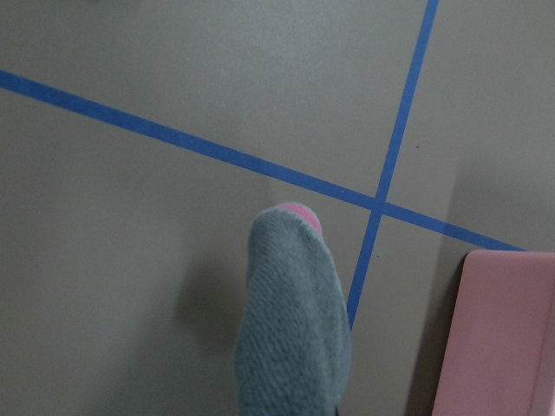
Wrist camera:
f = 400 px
How far is the spot at (535, 237) from where the picture was taken? I need it in centimetres.
=> 37.1 centimetres
which one is more distant the spot at (159, 315) or the spot at (356, 64)
=> the spot at (356, 64)
How far does the camera sit from the spot at (484, 40)? I need it in centimetres.
=> 35.0 centimetres
What depth would a depth sensor at the camera report for the spot at (174, 180)? I need it in centimetres.
=> 26.7 centimetres
What is the depth value of the spot at (134, 121)? I need it in centimetres.
=> 25.8 centimetres
how far away is the spot at (225, 337) from the camera in this shot
I need it in centimetres.
=> 27.9 centimetres
